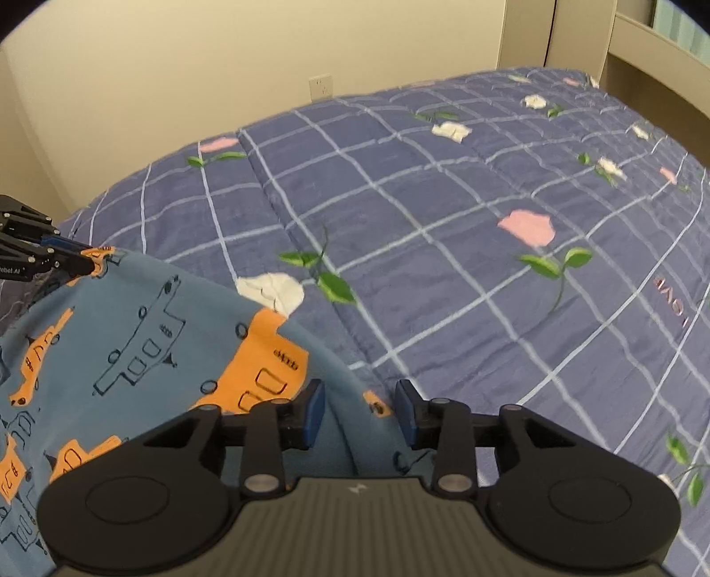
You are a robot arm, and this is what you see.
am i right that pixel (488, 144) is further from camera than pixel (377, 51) no
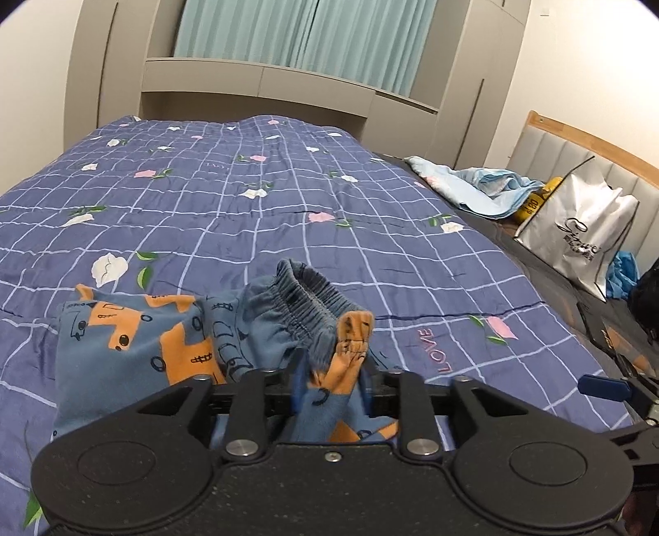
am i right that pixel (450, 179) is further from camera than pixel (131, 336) yes
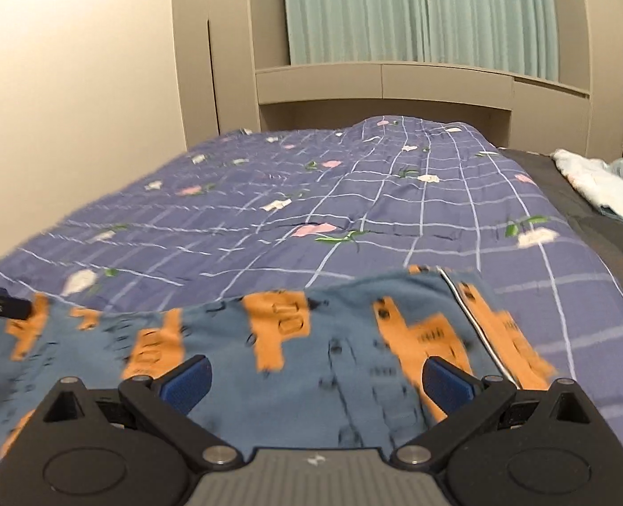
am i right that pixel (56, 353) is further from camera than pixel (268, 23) no
